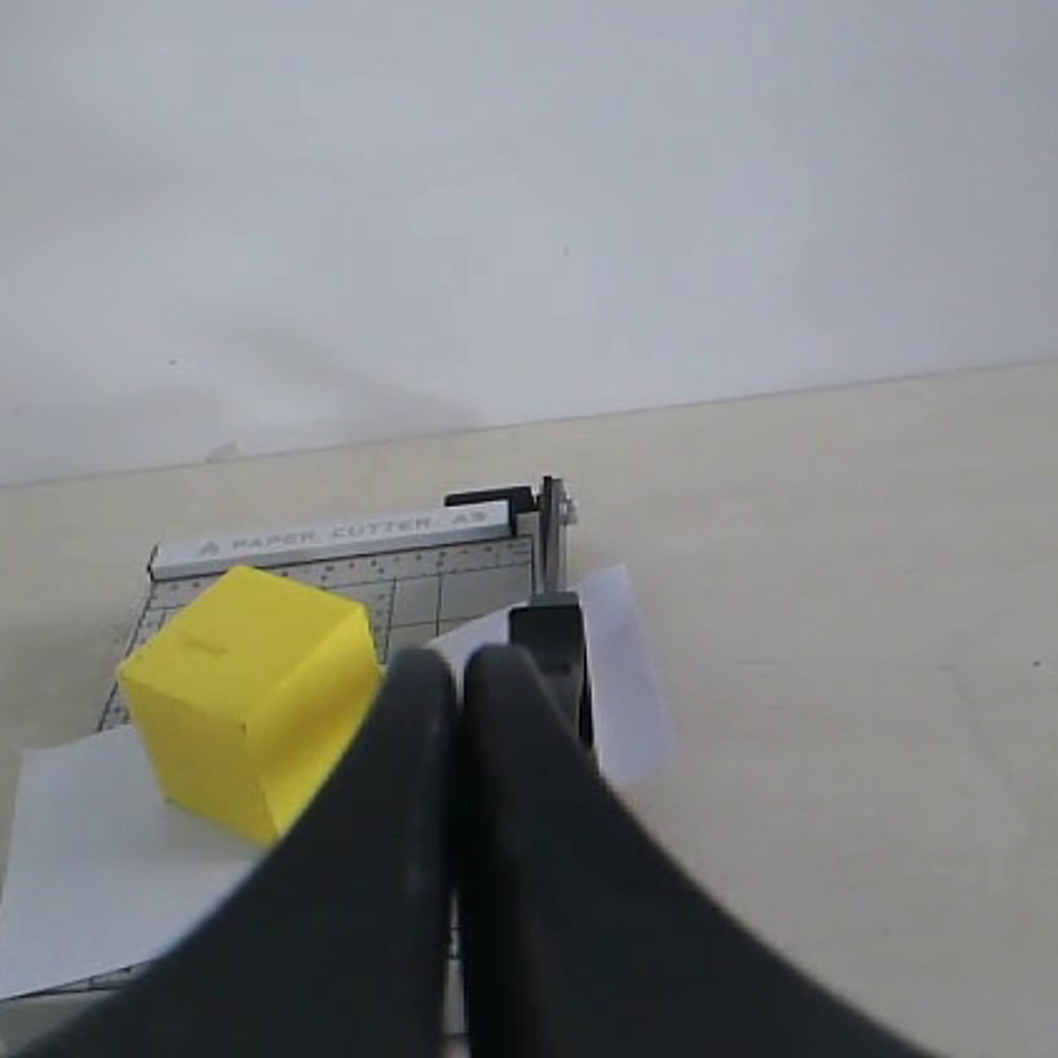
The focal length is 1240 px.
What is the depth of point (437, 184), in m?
0.62
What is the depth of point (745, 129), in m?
0.60
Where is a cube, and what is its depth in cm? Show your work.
Position in the image: (251, 693)
Opposite edges: (171, 800), (313, 588)
Apparent span = √((313 - 171)² + (800 - 588)²) = 255 px
Real span ≈ 8.9 cm
Depth = focal length · real span / apparent span = 1240 · 8.9 / 255 = 43.3 cm
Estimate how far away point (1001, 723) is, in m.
0.46
